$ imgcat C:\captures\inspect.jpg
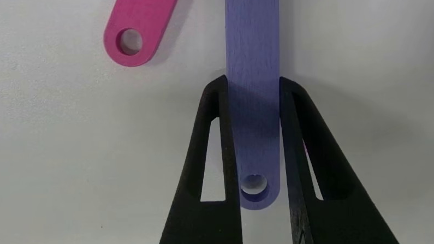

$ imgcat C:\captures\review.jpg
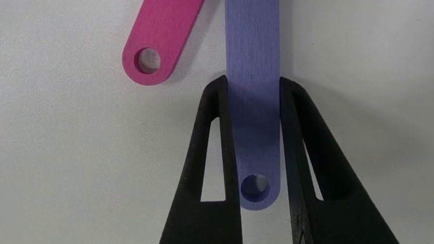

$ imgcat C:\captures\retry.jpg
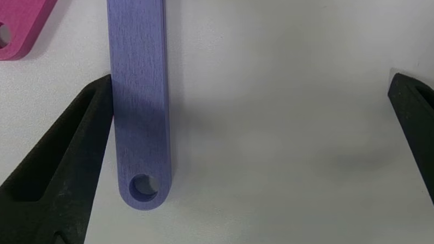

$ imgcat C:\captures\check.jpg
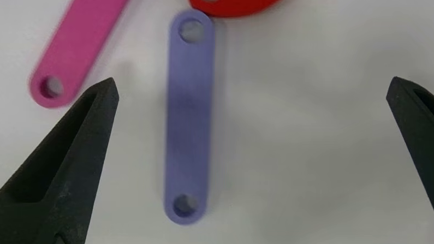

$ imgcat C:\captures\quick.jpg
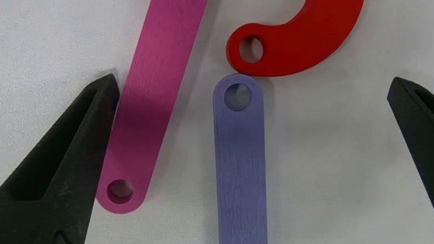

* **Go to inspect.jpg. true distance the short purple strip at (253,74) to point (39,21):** 78 mm
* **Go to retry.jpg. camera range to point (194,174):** 130 mm
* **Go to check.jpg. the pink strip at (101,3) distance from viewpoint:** 138 mm
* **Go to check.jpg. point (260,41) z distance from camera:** 147 mm
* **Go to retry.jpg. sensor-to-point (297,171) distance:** 129 mm
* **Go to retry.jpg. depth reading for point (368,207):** 130 mm
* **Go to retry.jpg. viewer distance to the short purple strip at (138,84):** 121 mm
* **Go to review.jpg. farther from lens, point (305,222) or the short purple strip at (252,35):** the short purple strip at (252,35)
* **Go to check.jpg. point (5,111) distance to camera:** 148 mm
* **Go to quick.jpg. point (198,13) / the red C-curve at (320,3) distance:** 44 mm
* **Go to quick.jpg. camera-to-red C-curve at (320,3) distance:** 122 mm
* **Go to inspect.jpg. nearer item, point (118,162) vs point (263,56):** point (263,56)
